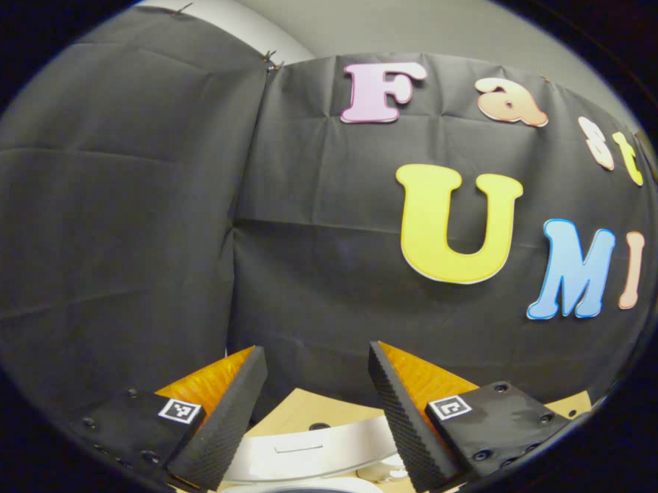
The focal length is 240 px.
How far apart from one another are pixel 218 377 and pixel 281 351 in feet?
2.259

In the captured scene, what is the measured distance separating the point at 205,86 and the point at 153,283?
2.409ft

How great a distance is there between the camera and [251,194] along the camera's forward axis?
74.1 cm

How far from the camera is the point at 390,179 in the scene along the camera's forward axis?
0.628 metres

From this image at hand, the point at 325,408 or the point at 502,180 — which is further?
the point at 325,408

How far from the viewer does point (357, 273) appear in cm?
64.1

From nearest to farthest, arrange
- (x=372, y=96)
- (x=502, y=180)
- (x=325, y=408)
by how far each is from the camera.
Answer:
1. (x=502, y=180)
2. (x=325, y=408)
3. (x=372, y=96)

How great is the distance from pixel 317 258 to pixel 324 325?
228 millimetres

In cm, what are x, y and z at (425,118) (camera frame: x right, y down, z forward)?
(31.3, -45.2, 60.2)

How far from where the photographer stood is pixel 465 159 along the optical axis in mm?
561

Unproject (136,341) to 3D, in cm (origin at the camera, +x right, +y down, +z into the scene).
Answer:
(-51.2, 29.8, 43.2)

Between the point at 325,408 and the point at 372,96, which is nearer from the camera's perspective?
the point at 325,408

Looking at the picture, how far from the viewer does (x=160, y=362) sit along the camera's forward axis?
0.487 m

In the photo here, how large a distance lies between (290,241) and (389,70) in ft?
2.657

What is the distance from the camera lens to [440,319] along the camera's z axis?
1.865ft

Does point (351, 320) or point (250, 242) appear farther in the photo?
point (250, 242)

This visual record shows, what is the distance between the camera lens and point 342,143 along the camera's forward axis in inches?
26.67

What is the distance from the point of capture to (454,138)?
571 millimetres

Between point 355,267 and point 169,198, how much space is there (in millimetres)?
563

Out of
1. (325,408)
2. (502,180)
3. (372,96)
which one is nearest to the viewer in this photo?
(502,180)

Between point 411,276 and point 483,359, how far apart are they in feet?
1.261

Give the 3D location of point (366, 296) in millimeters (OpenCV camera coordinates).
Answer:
(105, 157, 632)

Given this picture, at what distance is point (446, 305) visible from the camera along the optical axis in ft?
1.856
